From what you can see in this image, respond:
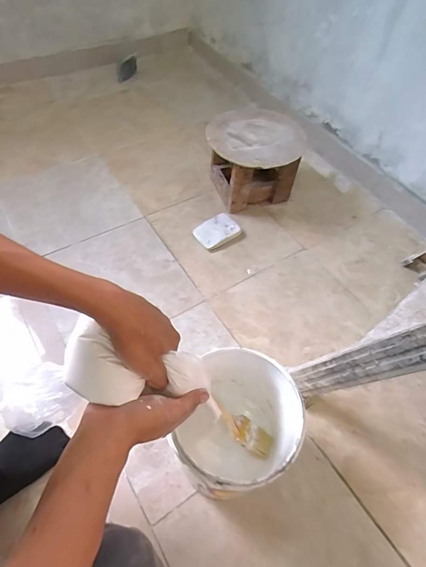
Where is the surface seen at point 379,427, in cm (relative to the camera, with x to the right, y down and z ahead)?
(30.5, 26.5, 64.3)

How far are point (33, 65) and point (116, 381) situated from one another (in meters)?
1.212

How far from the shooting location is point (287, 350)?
28.12 inches

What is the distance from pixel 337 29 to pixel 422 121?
1.027 ft

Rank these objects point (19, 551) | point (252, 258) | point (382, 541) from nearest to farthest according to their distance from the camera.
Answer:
1. point (19, 551)
2. point (382, 541)
3. point (252, 258)

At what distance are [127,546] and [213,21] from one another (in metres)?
1.456

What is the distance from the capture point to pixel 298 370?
0.599 meters

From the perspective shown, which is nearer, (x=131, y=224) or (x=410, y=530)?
(x=410, y=530)

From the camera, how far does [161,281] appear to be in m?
0.788

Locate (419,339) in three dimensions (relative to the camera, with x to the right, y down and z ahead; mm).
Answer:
(226, 61, 384)

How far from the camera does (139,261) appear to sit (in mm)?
806

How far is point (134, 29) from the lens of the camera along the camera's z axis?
120.0cm

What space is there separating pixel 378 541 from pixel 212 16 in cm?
149.7

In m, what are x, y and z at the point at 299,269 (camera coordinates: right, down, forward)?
(0.207, -0.033, 0.838)

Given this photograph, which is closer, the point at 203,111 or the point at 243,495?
the point at 243,495

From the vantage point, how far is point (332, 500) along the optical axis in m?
0.565

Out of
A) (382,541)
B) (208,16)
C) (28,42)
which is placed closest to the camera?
(382,541)

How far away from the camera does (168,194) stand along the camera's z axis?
3.057ft

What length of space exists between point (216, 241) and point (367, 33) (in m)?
0.604

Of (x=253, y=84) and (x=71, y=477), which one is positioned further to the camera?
(x=253, y=84)

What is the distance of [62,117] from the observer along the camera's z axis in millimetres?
1052

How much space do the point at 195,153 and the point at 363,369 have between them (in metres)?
0.781

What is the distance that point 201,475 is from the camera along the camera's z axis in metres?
0.422
